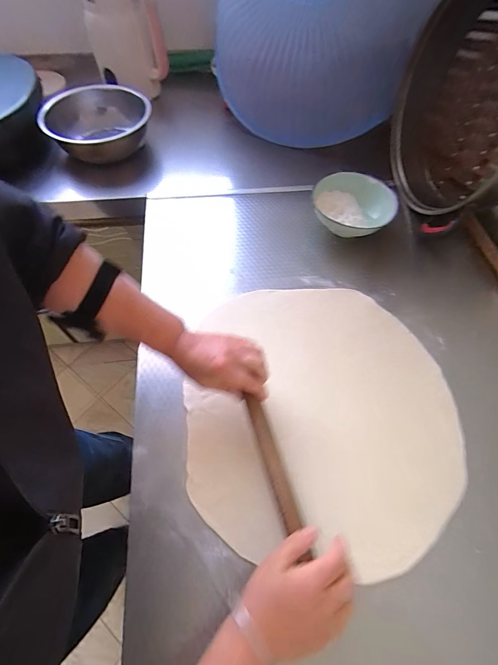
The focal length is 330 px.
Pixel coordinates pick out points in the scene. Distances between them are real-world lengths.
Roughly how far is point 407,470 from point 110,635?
96.0cm

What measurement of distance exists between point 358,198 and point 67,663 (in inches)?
51.83

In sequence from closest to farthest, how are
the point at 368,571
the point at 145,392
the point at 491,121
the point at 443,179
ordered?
the point at 368,571 → the point at 145,392 → the point at 491,121 → the point at 443,179

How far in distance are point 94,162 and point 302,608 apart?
0.854m

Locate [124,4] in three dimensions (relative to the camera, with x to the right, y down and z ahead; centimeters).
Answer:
(-28.0, -73.8, 74.1)

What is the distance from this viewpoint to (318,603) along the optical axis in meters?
0.298

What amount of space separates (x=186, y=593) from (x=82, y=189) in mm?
784

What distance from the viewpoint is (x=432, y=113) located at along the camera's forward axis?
29.63 inches

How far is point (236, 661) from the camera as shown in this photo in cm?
27.8

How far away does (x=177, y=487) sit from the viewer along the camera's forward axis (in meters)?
0.424

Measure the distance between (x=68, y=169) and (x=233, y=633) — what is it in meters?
0.887

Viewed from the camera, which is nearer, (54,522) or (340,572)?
(54,522)

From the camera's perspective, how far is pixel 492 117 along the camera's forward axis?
23.16 inches

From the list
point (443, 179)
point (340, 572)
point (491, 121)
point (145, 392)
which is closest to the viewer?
point (340, 572)

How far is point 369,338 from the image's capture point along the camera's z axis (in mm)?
532

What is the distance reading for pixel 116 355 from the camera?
49.85 inches

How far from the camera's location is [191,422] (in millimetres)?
463

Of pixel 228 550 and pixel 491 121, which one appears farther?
pixel 491 121

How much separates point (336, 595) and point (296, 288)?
42.9 cm

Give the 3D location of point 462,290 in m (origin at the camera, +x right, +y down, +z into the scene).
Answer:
(0.437, -0.085, 0.673)

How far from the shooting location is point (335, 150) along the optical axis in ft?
2.493

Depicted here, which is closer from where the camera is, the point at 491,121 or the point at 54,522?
the point at 54,522

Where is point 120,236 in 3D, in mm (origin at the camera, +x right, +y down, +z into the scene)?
(-312, -232, 797)
